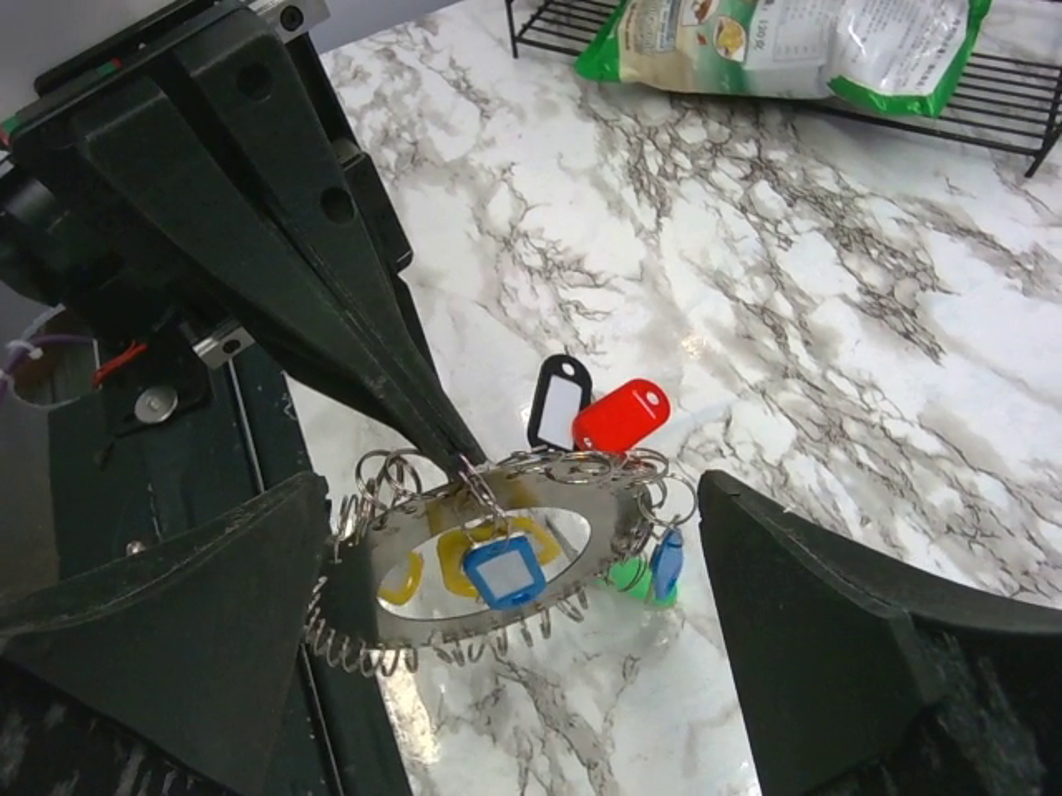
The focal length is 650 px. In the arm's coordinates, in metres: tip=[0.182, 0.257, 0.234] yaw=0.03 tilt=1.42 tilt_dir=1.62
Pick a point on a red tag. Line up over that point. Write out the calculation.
Red tag: pixel (614, 423)
Going straight down, the gripper lands at: (538, 574)
Error right in the picture ≈ 0.029 m
Error up in the picture ≈ 0.059 m
Picture right, in the arm's axes = (cos(yaw), sin(yaw)) = (cos(0.03), sin(0.03)) = (1.000, 0.030)
Picture up, in the arm's axes = (-sin(yaw), cos(yaw)) = (-0.030, 1.000)
Move = error right · picture right + error up · picture up = 0.029 · (1.000, 0.030) + 0.059 · (-0.030, 1.000) = (0.027, 0.060) m
Goal = tip + move = (0.182, 0.257) + (0.027, 0.060) = (0.209, 0.317) m
Length of the move = √(0.027² + 0.060²) = 0.066 m
Lined up already (within 0.02 m)? 0.066 ≥ 0.02, so no
